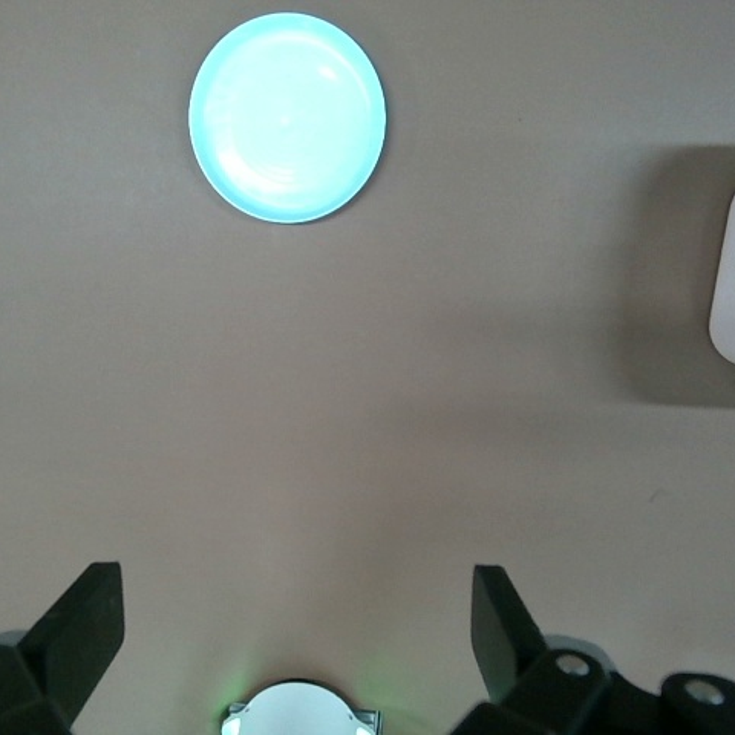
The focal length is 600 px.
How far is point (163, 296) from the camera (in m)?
0.616
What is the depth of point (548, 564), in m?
0.672
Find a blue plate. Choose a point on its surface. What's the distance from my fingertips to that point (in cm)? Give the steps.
Where the fingertips would meet: pixel (296, 598), depth ≈ 16.4 cm
Blue plate: pixel (287, 100), depth ≈ 56.1 cm
Ahead = object depth - fingertip depth = 56.1 - 16.4 = 39.7 cm
Right of the fingertips ≈ -3.4 cm
Down from the fingertips ≈ -32.2 cm
Total distance = √(ahead² + right² + down²) = √(39.7² + (-3.4)² + (-32.2)²) = 51.2 cm
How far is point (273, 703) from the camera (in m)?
0.702
